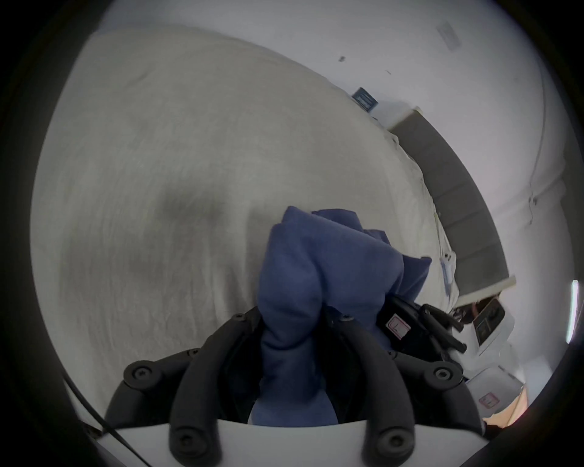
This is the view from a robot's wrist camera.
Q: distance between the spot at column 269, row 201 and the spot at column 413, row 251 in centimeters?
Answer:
34.7 cm
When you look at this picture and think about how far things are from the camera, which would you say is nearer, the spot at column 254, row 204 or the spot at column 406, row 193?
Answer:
the spot at column 254, row 204
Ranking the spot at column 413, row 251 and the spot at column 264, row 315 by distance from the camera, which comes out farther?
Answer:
the spot at column 413, row 251
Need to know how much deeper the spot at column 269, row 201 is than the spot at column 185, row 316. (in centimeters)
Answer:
6.1 cm
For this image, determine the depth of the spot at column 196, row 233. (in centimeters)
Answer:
9.6 cm
